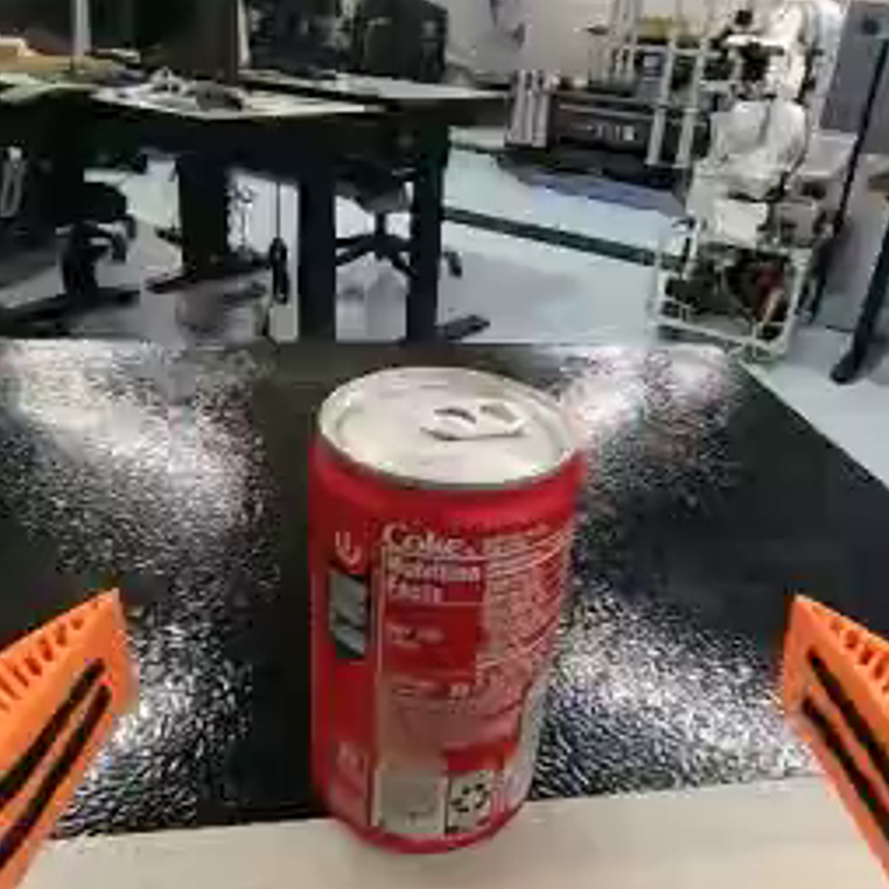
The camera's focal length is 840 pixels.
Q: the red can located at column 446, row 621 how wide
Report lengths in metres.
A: 0.054 metres
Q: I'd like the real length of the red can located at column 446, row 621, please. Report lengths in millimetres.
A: 112 millimetres
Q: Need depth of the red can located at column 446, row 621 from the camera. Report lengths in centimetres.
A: 16.7 centimetres
